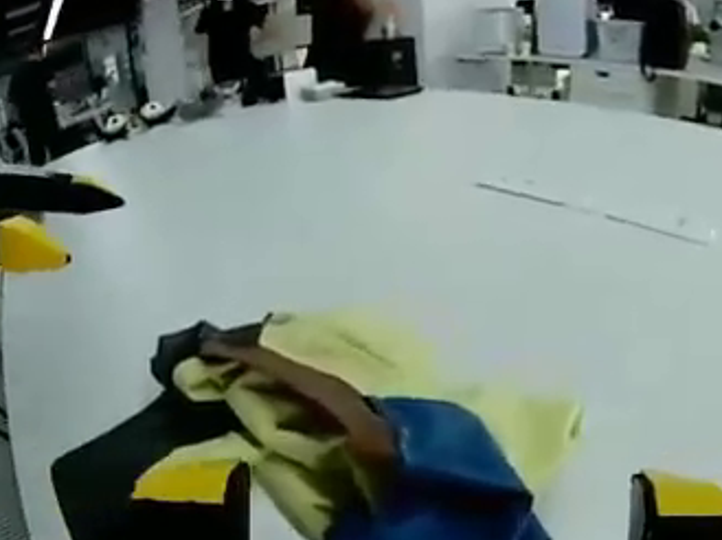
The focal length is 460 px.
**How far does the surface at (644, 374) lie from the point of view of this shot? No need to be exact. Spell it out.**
Twenty-five centimetres

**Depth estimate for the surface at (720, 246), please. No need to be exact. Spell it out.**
Thirty-six centimetres

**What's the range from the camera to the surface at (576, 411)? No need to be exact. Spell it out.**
Twenty-three centimetres

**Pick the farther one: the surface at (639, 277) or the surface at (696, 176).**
The surface at (696, 176)

